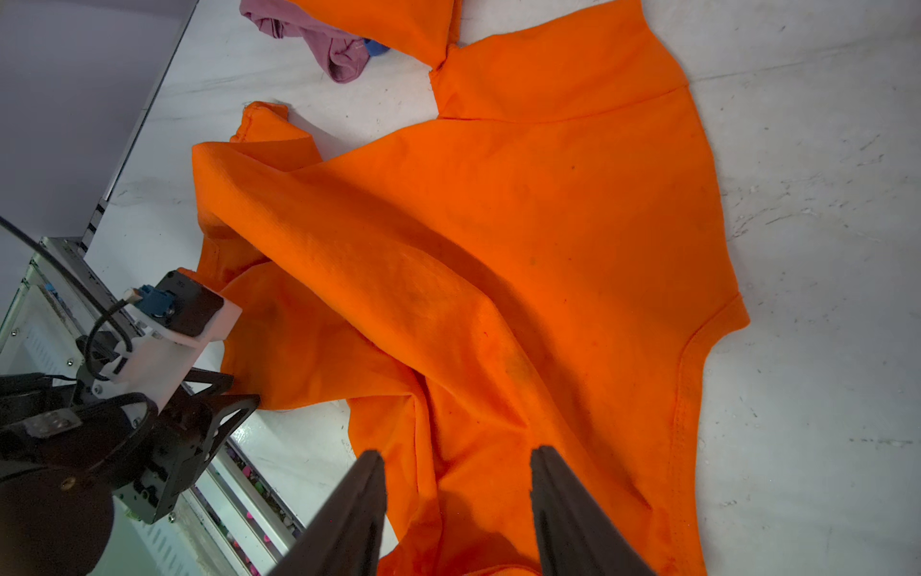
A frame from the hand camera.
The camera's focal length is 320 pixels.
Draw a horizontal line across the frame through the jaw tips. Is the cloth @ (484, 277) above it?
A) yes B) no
A) yes
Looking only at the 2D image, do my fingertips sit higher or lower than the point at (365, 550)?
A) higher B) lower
A) higher
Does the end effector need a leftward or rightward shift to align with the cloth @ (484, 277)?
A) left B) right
B) right
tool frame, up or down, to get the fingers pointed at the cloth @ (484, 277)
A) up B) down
B) down
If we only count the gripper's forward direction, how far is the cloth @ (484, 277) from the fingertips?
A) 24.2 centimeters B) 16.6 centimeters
B) 16.6 centimeters
